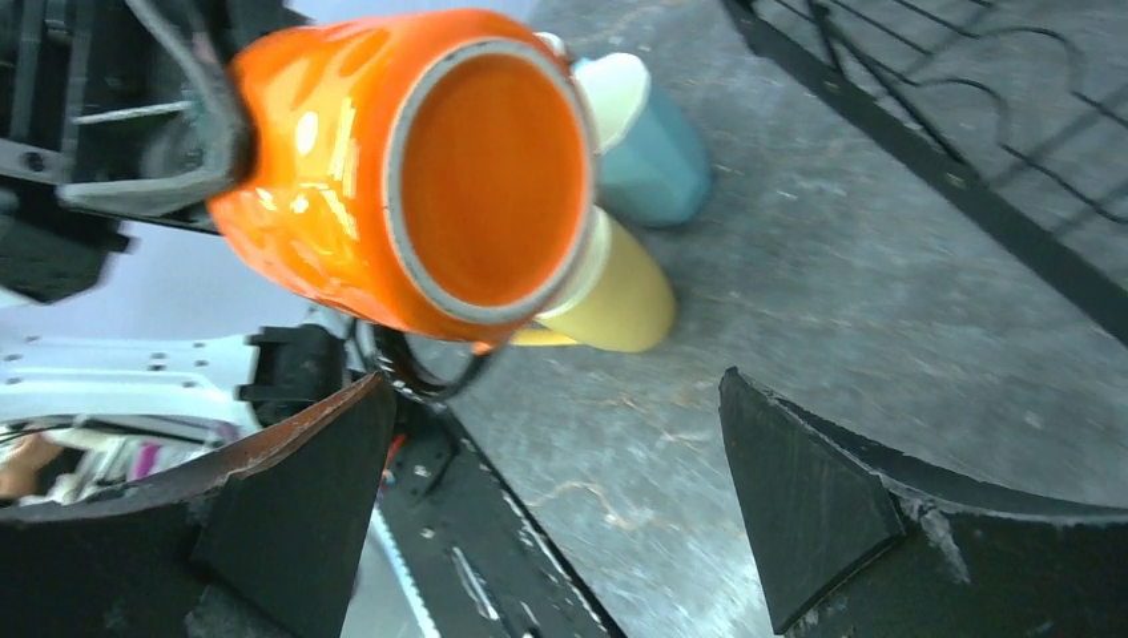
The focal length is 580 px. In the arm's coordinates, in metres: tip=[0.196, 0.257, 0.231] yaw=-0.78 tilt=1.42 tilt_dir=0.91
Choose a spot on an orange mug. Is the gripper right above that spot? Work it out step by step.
Orange mug: pixel (405, 212)
Spot straight below the gripper: (818, 507)
Error right in the image ~ 0.002 m
Error up in the image ~ 0.023 m
Image right, in the arm's axes = (cos(yaw), sin(yaw)) = (cos(-0.78), sin(-0.78)) = (0.711, -0.703)
Image up, in the arm's axes = (-sin(yaw), cos(yaw)) = (0.703, 0.711)
Move = error right * image right + error up * image up = 0.002 * (0.711, -0.703) + 0.023 * (0.703, 0.711) = (0.018, 0.015) m
New position = tip + move = (0.196, 0.257) + (0.018, 0.015) = (0.214, 0.272) m
Length of the move = sqrt(0.018**2 + 0.015**2) = 0.023 m
Lined up (within 0.02 m)? 0.023 >= 0.02, so no
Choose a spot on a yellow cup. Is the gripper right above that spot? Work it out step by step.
Yellow cup: pixel (612, 309)
Spot straight below the gripper: (818, 507)
Error right in the image ~ -0.076 m
Error up in the image ~ 0.114 m
Image right, in the arm's axes = (cos(yaw), sin(yaw)) = (cos(-0.78), sin(-0.78)) = (0.711, -0.703)
Image up, in the arm's axes = (-sin(yaw), cos(yaw)) = (0.703, 0.711)
Move = error right * image right + error up * image up = -0.076 * (0.711, -0.703) + 0.114 * (0.703, 0.711) = (0.026, 0.134) m
New position = tip + move = (0.196, 0.257) + (0.026, 0.134) = (0.222, 0.391) m
Length of the move = sqrt(0.026**2 + 0.134**2) = 0.136 m
Lined up (within 0.02 m)? 0.136 >= 0.02, so no
